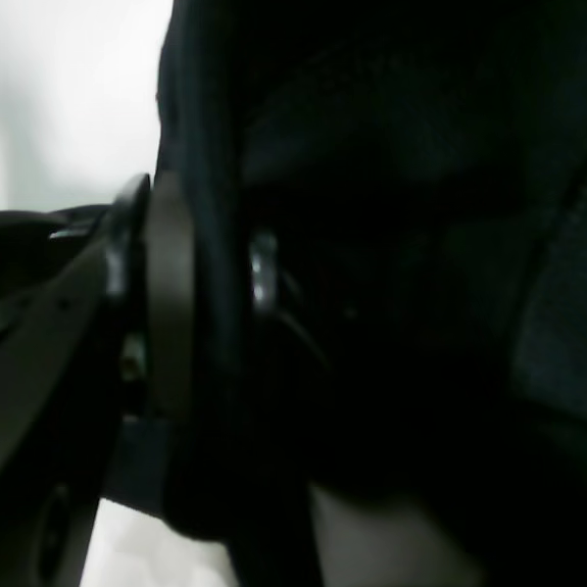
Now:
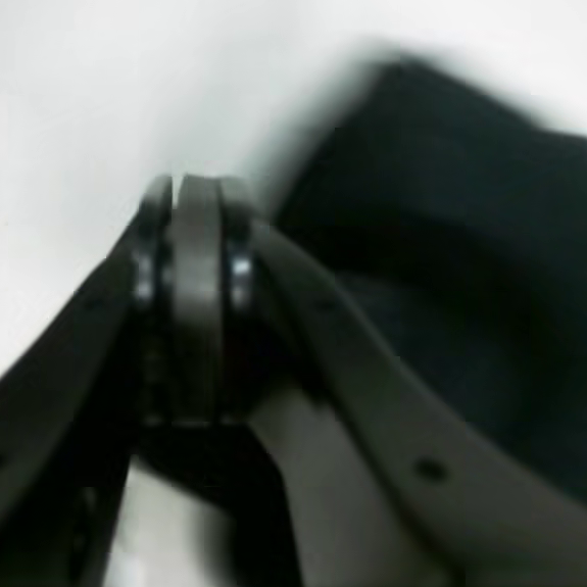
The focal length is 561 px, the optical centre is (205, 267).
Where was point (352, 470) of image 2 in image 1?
on the gripper
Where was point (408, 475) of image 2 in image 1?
on the gripper
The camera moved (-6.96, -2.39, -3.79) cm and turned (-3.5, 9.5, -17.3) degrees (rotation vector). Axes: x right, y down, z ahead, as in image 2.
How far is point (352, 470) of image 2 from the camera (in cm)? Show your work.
Match in image 1: it moves with the camera, so can't triangulate
Depth by eye ≈ 6.2 cm
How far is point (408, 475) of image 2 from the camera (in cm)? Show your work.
Match in image 1: it moves with the camera, so can't triangulate
Depth by eye ≈ 5.6 cm
